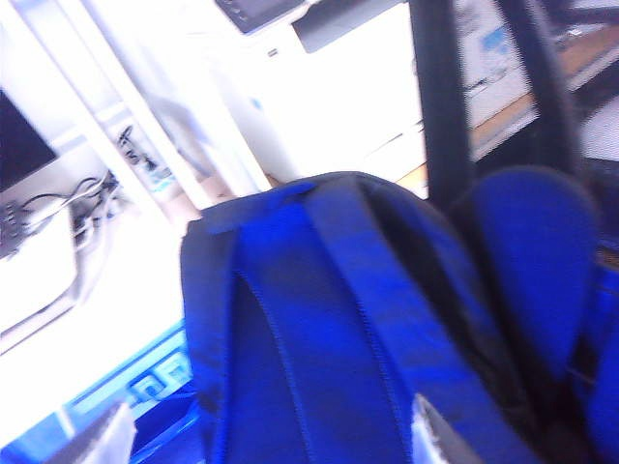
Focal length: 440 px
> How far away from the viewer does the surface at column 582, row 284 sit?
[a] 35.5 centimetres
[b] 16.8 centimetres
[a] 35.5 centimetres
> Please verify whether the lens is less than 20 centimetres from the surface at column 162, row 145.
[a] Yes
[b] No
[b] No
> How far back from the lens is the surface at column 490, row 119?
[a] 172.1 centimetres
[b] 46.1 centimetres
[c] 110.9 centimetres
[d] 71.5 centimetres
[d] 71.5 centimetres
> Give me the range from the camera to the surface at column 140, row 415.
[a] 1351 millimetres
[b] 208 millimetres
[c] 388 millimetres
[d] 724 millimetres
[a] 1351 millimetres
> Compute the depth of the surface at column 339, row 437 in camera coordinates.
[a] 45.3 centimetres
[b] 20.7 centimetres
[a] 45.3 centimetres
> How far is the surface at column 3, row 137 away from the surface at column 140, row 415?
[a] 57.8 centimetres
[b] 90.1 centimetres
[b] 90.1 centimetres
